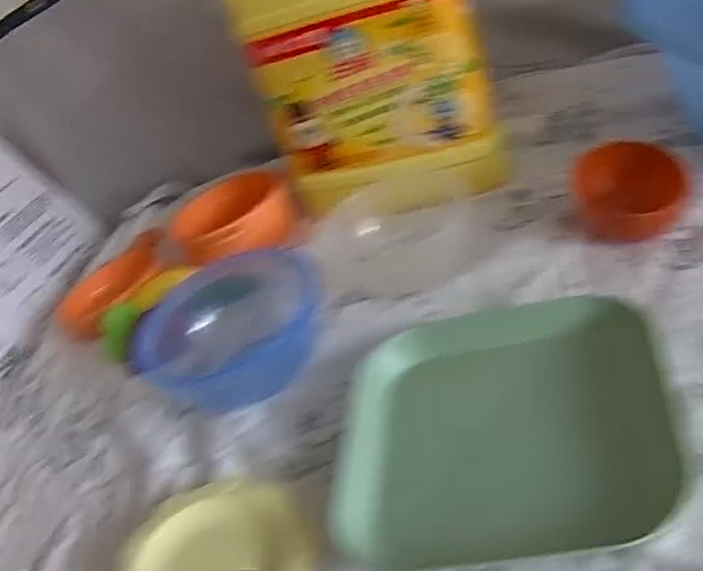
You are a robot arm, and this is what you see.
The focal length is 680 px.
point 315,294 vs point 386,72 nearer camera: Point 315,294
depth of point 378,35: 40.7 cm
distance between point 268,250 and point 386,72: 13.5 cm
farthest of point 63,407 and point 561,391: Point 63,407
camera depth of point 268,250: 39.4 cm
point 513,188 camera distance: 44.3 cm
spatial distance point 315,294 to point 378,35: 17.4 cm
